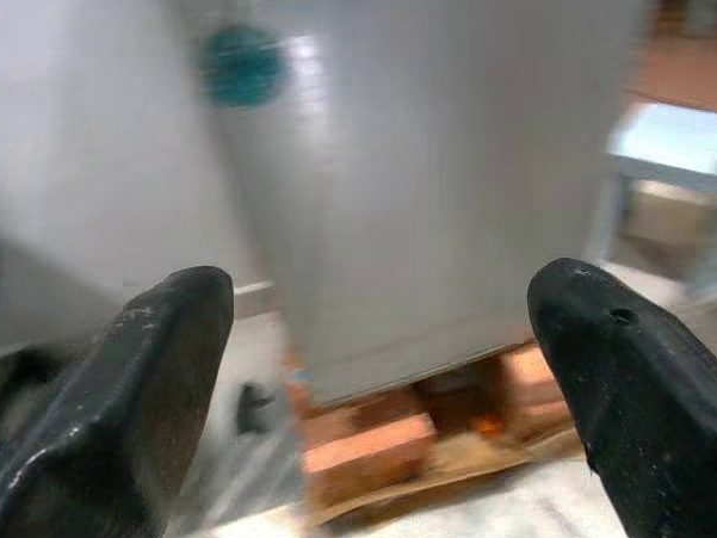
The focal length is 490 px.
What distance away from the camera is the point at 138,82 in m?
0.852

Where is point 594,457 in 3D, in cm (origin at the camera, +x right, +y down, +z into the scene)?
(3.9, 3.1, 8.1)

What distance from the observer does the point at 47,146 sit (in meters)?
0.872

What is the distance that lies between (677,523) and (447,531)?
862 mm

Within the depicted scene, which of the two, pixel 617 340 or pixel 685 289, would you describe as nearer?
pixel 617 340

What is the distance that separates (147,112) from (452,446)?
0.838 metres

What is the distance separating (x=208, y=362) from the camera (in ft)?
0.289

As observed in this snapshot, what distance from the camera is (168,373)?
0.068 m

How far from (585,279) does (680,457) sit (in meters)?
0.034

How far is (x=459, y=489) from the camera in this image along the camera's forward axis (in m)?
0.860

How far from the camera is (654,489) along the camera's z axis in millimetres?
67

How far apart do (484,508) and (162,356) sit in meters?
0.899

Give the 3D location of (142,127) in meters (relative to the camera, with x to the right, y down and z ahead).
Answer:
(-0.401, -0.263, 0.891)

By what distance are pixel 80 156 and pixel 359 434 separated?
71.9 cm

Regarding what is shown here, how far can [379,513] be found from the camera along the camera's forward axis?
2.774 feet

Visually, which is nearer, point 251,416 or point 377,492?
point 377,492

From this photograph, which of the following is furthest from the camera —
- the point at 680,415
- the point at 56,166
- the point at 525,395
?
the point at 56,166

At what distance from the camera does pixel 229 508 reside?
2.867 ft

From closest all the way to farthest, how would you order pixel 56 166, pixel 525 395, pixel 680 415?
pixel 680 415 < pixel 525 395 < pixel 56 166

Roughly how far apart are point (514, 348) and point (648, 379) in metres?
0.805

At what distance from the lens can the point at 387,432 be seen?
2.683 feet

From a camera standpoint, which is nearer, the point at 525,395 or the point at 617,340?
the point at 617,340

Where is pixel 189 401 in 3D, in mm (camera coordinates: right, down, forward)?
(-27, 21, 77)
